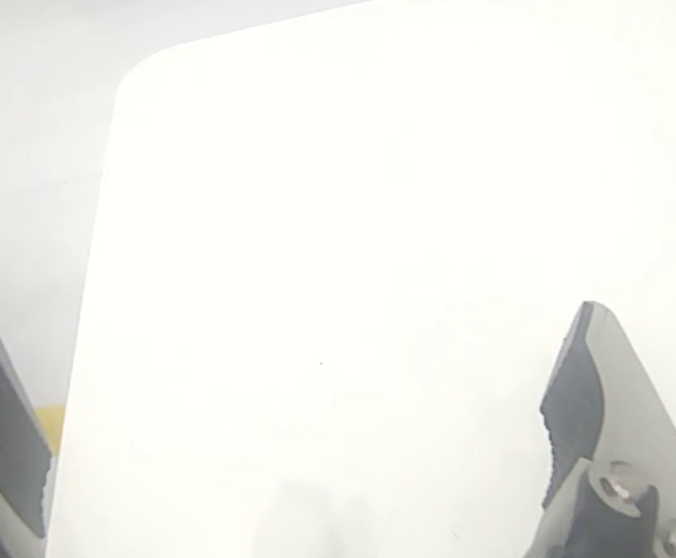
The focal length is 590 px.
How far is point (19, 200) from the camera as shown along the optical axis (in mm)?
1463

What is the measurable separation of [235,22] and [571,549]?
77.18 inches

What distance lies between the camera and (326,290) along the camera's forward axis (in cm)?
30.2

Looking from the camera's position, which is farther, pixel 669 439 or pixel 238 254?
pixel 238 254

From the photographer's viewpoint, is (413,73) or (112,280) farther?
(413,73)

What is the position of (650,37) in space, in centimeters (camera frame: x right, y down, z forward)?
(19.6, -15.1, 38.1)

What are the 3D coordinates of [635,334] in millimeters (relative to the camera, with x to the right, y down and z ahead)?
(129, 24, 266)

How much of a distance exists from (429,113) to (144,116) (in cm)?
19.7

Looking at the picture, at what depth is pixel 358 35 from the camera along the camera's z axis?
0.425m

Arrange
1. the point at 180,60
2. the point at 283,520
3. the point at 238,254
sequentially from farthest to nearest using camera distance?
the point at 180,60 → the point at 238,254 → the point at 283,520

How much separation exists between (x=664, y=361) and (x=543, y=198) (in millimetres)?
103

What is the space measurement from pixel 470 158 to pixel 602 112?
81mm

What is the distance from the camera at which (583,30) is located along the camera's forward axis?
394 millimetres

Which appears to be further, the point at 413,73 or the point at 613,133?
the point at 413,73

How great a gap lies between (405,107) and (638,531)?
32.6cm

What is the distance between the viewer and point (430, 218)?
321mm

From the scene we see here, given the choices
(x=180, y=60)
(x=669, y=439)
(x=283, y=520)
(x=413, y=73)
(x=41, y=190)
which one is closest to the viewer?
(x=669, y=439)

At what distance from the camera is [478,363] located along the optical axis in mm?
267

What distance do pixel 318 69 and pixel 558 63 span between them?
155mm

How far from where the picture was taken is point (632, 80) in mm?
361

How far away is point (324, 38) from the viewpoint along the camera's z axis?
428mm

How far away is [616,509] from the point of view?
0.270ft

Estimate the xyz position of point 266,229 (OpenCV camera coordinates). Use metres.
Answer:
(-0.040, -0.028, 0.332)
